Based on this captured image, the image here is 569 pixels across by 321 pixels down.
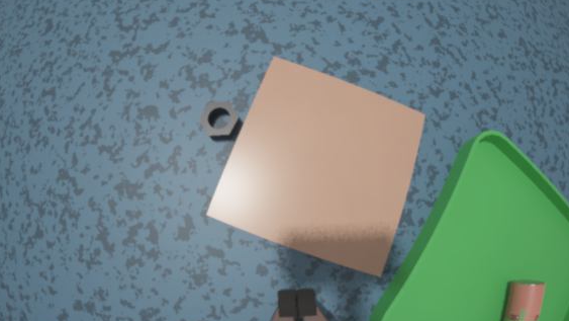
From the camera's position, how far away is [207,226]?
0.152 metres

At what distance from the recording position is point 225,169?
155mm

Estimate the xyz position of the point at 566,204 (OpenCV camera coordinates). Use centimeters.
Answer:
(21.5, 3.4, 14.5)

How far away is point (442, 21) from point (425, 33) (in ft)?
0.082

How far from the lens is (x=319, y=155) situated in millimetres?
158

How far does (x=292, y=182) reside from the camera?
155 mm

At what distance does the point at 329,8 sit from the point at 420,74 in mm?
78

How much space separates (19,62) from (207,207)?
0.224m

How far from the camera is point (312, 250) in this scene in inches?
5.81

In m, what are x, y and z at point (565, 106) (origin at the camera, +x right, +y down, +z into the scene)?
(0.268, -0.050, 0.180)

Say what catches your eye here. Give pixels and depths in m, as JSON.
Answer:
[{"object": "tile", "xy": [320, 167], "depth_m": 0.157}, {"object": "battery", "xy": [523, 309], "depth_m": 0.122}, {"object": "tray", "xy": [489, 252], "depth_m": 0.150}, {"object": "nut", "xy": [215, 111], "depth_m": 0.159}]

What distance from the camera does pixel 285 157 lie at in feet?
0.516

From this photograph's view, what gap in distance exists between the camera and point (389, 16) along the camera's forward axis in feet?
0.605

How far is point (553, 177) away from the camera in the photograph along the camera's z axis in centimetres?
16.5

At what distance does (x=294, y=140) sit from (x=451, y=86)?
0.119 metres
